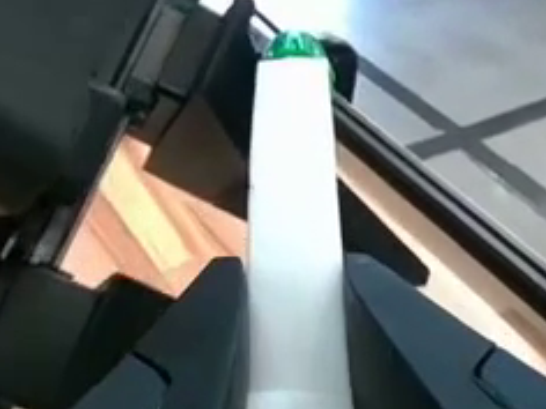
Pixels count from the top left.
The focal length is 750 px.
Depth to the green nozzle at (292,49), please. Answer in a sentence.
The depth is 145mm.

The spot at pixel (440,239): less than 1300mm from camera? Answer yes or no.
Yes.

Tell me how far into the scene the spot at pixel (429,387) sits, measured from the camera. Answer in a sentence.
I'd say 71mm.

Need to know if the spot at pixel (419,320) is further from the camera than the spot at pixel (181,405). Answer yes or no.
Yes.

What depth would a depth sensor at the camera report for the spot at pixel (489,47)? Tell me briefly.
Looks like 2638mm.

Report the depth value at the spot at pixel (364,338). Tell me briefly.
89mm or so.

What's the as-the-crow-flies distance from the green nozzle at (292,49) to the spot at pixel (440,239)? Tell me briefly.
~387mm

